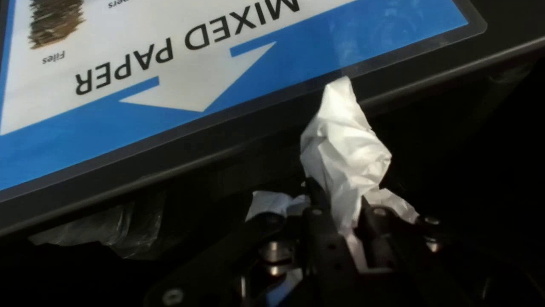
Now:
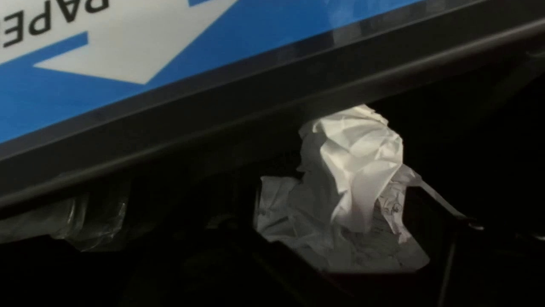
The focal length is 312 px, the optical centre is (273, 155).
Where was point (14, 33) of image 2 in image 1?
[104, 78]
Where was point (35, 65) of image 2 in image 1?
[120, 100]
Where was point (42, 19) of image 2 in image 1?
[124, 68]
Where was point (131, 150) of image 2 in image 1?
[194, 158]
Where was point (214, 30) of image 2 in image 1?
[251, 73]
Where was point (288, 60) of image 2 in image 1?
[304, 92]
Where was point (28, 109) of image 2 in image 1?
[117, 131]
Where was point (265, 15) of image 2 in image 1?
[286, 61]
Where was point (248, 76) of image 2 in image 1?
[276, 104]
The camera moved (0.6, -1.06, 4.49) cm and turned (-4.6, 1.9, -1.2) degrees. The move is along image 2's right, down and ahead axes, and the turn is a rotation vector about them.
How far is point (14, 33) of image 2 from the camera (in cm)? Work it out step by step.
Same point in image 1: (104, 78)
Lens distortion: small
With the camera's turn undone = (104, 78) rotated by (4.6, -1.9, 1.2) degrees = (88, 45)
Shift in x = 88 - 14 = 74 px
Pixels from centre = 88 - 273 = -185 px
Depth = (focal length × move right - pixels from centre × move ahead) / shift = (312 × 0.6 - (-185) × 4.49) / 74 = (187.2 - (-830.65)) / 74 = 1017.85 / 74 = 13.8 cm
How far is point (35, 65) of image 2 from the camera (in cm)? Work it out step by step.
Same point in image 1: (120, 100)
Lens distortion: small
With the camera's turn undone = (120, 100) rotated by (4.6, -1.9, 1.2) degrees = (105, 69)
Shift in x = 105 - 35 = 70 px
Pixels from centre = 105 - 273 = -168 px
Depth = (focal length × move right - pixels from centre × move ahead) / shift = (312 × 0.6 - (-168) × 4.49) / 70 = (187.2 - (-754.32)) / 70 = 941.52 / 70 = 13.5 cm
